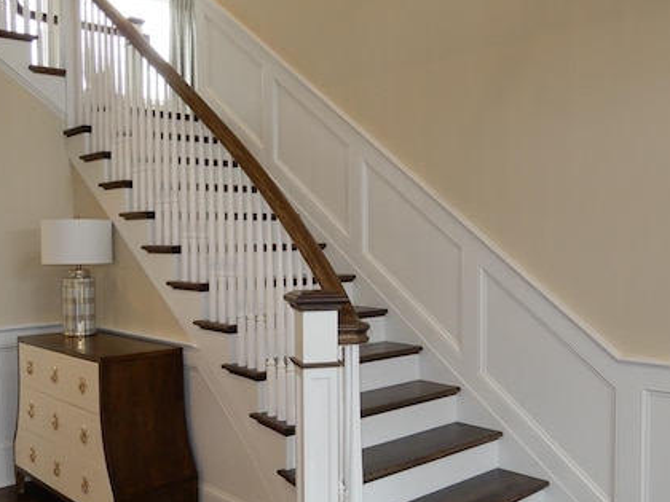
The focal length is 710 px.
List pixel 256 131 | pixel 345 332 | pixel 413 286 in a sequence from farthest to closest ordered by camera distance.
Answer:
pixel 256 131 → pixel 413 286 → pixel 345 332

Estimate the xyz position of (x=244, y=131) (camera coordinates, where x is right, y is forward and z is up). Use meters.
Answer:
(-0.61, 4.80, 0.81)

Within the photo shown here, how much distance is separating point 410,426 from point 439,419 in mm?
205

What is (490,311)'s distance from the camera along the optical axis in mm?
3459

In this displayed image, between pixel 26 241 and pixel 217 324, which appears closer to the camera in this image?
pixel 217 324

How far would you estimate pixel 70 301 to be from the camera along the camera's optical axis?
411 centimetres

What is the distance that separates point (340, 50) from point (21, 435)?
2.95m

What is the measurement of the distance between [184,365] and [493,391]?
5.06ft

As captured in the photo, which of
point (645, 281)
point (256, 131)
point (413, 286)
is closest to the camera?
point (645, 281)

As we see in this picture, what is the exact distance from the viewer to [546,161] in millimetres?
3315

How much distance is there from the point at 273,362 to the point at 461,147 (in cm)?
150

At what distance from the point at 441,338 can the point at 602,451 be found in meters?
0.94

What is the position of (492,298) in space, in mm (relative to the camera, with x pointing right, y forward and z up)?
(756, 3456, -233)

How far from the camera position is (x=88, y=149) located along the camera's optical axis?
435 cm

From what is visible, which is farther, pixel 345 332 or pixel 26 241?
pixel 26 241

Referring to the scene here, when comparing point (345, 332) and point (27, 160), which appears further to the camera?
point (27, 160)

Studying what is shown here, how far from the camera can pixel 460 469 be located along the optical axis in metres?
3.25

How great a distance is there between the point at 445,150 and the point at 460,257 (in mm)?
566

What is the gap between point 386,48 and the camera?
13.2ft

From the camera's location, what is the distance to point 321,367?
2295 millimetres

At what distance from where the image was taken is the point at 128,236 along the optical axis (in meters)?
3.97

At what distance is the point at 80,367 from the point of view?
343cm

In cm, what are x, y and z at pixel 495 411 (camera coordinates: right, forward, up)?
(77, 344, -78)
